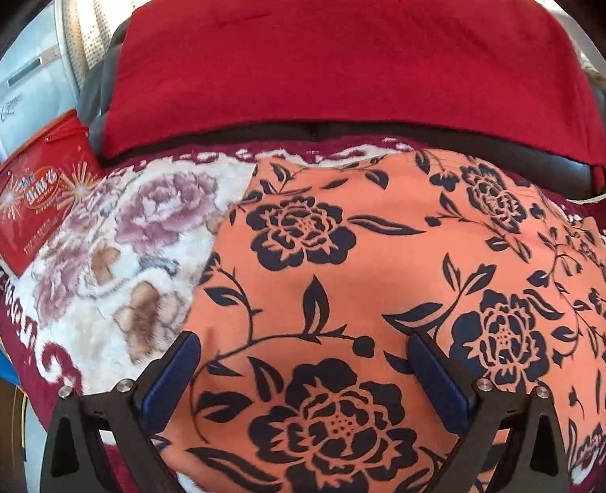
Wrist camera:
The difference in camera distance, the spot at <392, 255> minus the spot at <320, 462>, is 72 millimetres.
Given the spot at <481, 207> and the spot at <475, 339>, the farther one from the lens is the spot at <481, 207>.
Between the spot at <195, 461> and the spot at <398, 88>, the one that lies farther from the camera is the spot at <398, 88>.
Relative to the camera, the spot at <307, 137> sits at a depth of 429 millimetres.
The spot at <307, 137> and the spot at <398, 88> sit about 193 millimetres from each other.
